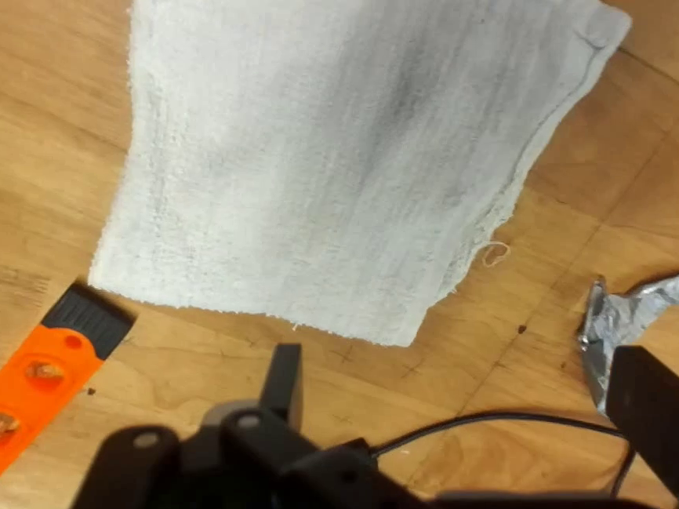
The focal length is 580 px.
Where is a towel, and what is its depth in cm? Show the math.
Pixel: (348, 118)
Edges: (133, 115), (524, 177)
Size in the image = sqrt((524 - 133)^2 + (177 - 115)^2) = 396 px
Actual size: about 19.5 cm
Distance = focal length * actual size / size in the image = 580 * 19.5 / 396 = 28.6 cm
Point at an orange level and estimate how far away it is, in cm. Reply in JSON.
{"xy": [83, 328], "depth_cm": 31.4}
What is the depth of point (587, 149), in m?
0.29
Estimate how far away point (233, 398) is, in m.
0.36
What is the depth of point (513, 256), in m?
0.32
